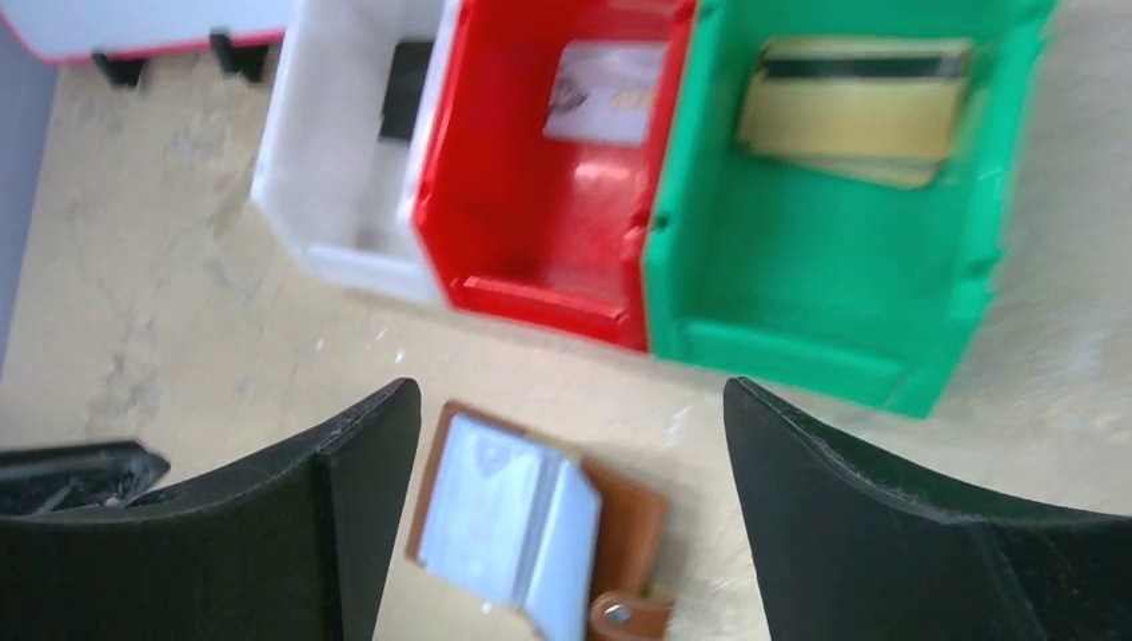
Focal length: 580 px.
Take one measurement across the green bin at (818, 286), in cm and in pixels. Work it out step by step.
Real span ≈ 12.0 cm
Opposite edges: (671, 139), (1003, 212)
Span in the image = √((1003 − 671)² + (212 − 139)²) = 340 px
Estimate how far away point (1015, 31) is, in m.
0.202
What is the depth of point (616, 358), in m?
0.323
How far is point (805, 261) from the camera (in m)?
0.287
